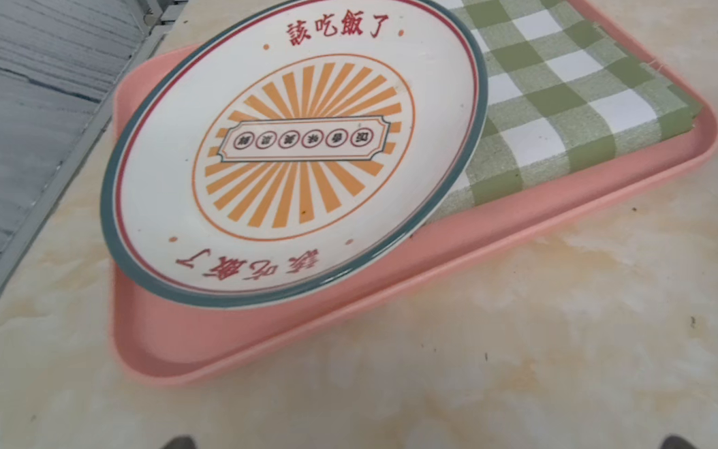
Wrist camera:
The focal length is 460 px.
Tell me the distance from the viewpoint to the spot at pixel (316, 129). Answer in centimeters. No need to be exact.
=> I'd say 24 cm.
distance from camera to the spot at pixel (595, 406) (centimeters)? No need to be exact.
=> The depth is 17 cm.
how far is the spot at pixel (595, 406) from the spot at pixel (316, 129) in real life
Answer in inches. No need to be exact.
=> Estimated: 7 in.
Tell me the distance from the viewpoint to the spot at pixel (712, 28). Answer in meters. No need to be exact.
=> 0.27 m.
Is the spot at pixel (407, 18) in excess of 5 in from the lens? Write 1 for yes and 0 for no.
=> 1
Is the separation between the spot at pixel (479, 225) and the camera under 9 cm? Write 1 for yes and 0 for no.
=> 0
